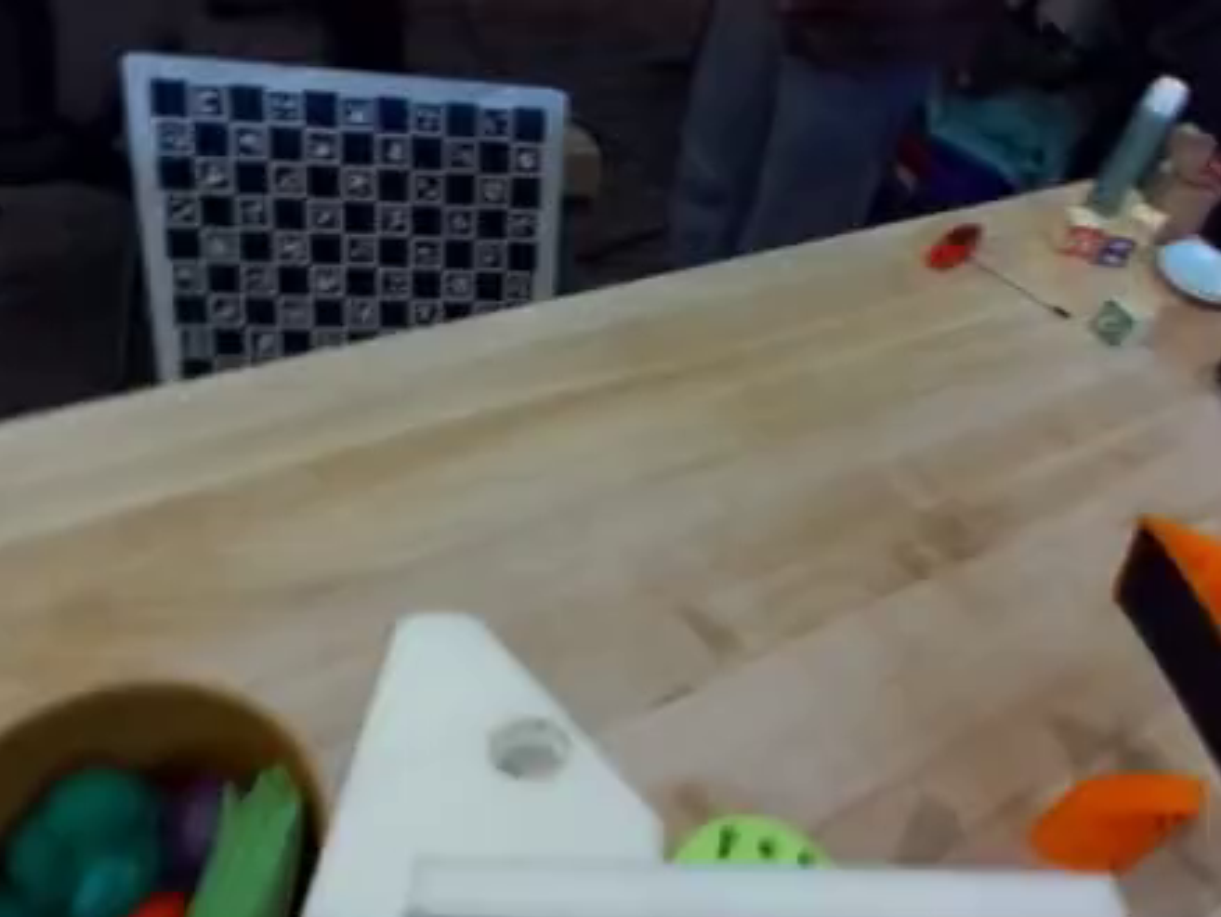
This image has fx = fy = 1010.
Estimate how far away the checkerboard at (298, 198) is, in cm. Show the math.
Real span ≈ 65.2 cm
Edges: (139, 219), (564, 164)
Apparent span = √((564 - 139)² + (219 - 164)²) = 429 px
Distance = focal length × real span / apparent span = 1010 × 65.2 / 429 = 153.5 cm
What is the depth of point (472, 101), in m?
1.554
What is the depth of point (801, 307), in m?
0.798
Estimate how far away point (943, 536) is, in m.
0.663
